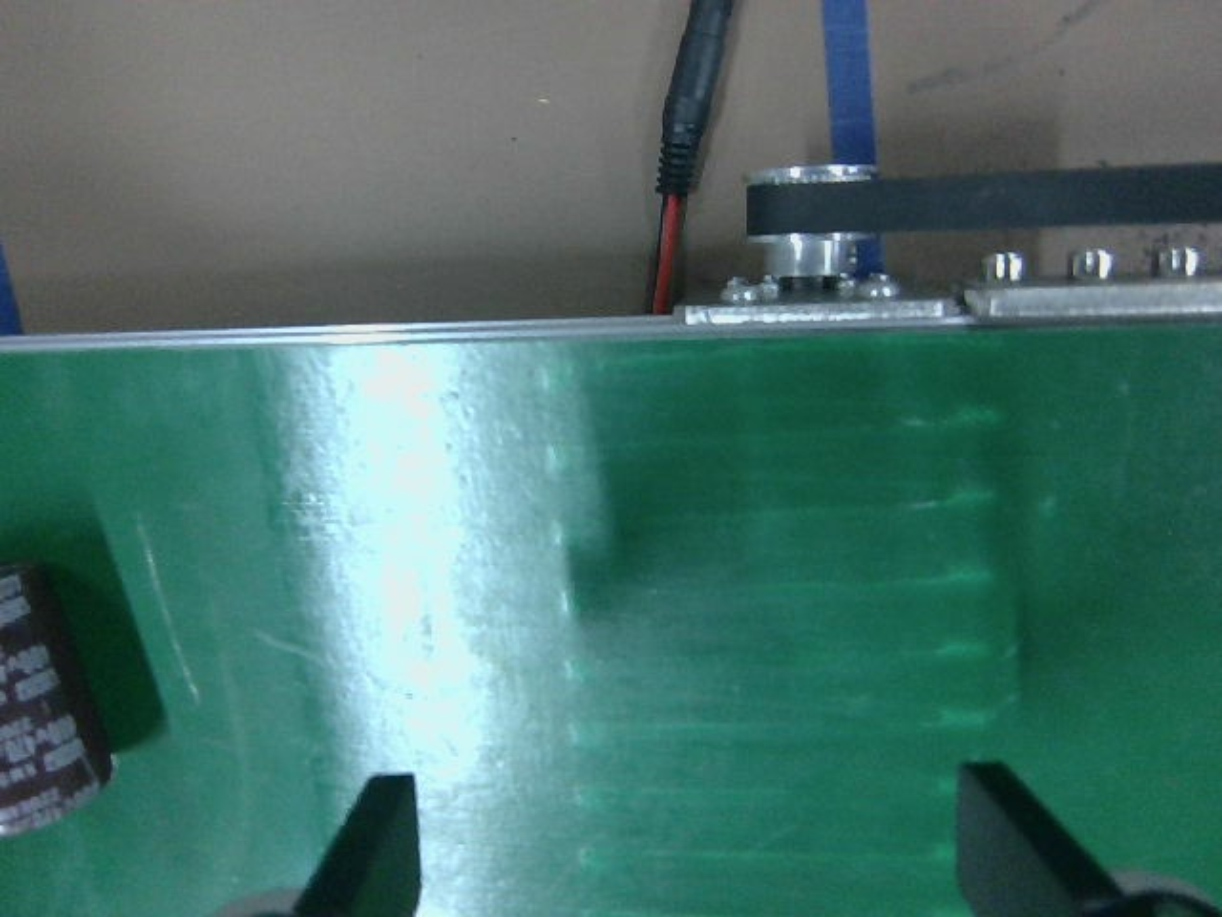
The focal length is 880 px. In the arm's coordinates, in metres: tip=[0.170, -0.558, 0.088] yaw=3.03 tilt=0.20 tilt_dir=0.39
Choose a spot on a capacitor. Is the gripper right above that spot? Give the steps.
Capacitor: pixel (52, 736)
Where the gripper would land: (692, 731)
Offset right in the image ~ -0.141 m
Offset up in the image ~ -0.007 m
Image right, in the arm's axes = (cos(yaw), sin(yaw)) = (cos(3.03), sin(3.03)) = (-0.994, 0.111)
Image up, in the arm's axes = (-sin(yaw), cos(yaw)) = (-0.111, -0.994)
Move = offset right * image right + offset up * image up = -0.141 * (-0.994, 0.111) + (-0.007) * (-0.111, -0.994) = (0.141, -0.009) m
Target = tip + move = (0.170, -0.558) + (0.141, -0.009) = (0.311, -0.567) m
Distance to move = sqrt(0.141**2 + (-0.009)**2) = 0.141 m
Lined up (within 0.02 m)? 0.141 >= 0.02, so no
